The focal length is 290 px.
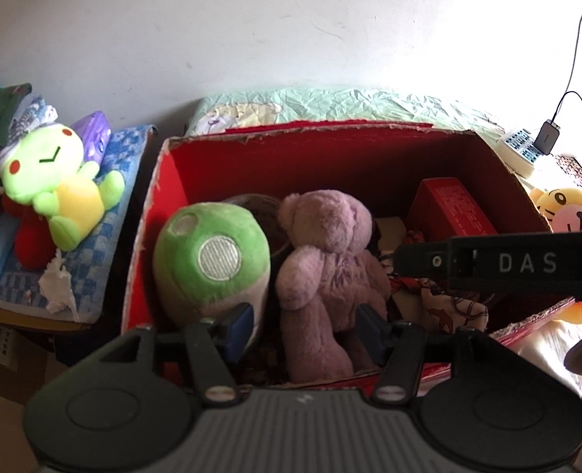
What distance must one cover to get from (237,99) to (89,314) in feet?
1.50

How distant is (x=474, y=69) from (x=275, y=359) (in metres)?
0.73

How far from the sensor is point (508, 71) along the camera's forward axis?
19.42 inches

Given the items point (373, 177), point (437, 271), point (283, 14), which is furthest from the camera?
point (283, 14)

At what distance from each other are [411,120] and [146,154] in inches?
19.77

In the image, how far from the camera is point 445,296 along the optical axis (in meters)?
0.19

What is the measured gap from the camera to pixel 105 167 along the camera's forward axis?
42.3 cm

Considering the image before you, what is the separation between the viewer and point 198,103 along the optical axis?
0.56 m

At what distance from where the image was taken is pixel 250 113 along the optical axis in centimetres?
48.6

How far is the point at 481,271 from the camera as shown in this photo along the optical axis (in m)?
0.08

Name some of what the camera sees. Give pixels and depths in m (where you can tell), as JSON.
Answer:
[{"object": "mauve plush bear", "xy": [330, 260], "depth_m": 0.198}, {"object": "red cardboard box", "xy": [170, 174], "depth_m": 0.214}, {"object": "green mushroom plush", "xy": [209, 251], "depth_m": 0.147}, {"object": "blue checked cloth", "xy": [115, 163], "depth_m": 0.428}, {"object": "lime frog plush", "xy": [60, 185]}, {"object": "black bar marked DAS", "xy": [501, 265], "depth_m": 0.072}]

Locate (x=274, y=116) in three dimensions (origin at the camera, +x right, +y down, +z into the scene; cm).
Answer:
(-3.0, -20.7, 47.3)

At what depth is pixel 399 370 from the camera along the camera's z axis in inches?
2.68

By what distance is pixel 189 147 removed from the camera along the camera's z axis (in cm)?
21.6

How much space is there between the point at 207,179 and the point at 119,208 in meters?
0.21

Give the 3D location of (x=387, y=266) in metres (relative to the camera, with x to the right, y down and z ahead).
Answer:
(0.087, 0.027, 0.250)

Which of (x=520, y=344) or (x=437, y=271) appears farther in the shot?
(x=520, y=344)

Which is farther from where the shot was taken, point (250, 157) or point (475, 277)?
point (250, 157)
